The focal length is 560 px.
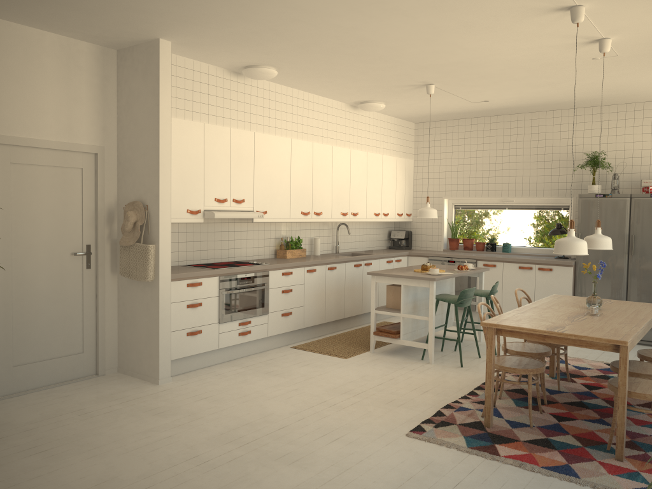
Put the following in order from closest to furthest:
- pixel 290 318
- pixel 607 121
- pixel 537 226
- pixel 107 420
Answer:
pixel 107 420
pixel 290 318
pixel 607 121
pixel 537 226

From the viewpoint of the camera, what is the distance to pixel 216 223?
238 inches

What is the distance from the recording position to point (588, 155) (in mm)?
6973

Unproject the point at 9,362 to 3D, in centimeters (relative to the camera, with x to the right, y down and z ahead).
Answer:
(-248, 96, 443)

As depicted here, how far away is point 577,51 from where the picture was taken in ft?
15.9

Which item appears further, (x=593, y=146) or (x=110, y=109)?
(x=593, y=146)

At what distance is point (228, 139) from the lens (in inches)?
224

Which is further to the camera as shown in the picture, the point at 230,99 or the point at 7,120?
the point at 230,99

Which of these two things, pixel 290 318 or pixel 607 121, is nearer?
pixel 290 318

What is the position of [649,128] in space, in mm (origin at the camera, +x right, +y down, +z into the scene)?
(3945, -1365, 6880)

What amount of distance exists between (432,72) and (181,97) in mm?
2456

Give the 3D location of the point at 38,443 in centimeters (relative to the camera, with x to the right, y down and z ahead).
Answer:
(-181, 128, 356)

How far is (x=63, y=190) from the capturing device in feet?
15.5

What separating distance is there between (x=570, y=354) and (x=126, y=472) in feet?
15.6

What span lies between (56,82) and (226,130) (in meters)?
1.61

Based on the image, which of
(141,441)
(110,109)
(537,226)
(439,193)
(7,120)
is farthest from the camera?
(439,193)

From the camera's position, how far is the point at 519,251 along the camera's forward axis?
26.3 feet

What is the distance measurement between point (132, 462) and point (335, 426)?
1.34 meters

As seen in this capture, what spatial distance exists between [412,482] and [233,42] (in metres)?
3.64

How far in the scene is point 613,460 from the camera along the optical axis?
3.44m

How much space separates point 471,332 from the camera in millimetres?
7167

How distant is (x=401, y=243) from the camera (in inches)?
343

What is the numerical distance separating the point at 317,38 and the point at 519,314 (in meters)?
2.69
